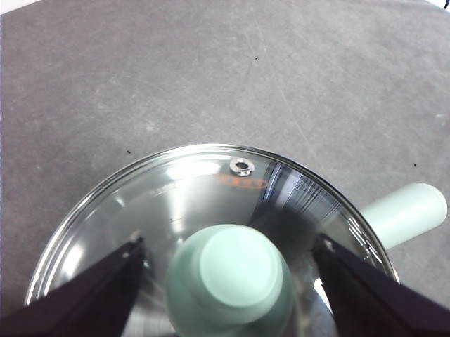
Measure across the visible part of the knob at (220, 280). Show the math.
True span ~ 5.2 cm
Endpoints: (165, 280), (292, 280)
Span in pixels = 292 - 165 = 127 px
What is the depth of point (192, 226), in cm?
15.3
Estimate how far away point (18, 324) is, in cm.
7.0
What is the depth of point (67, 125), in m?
0.348
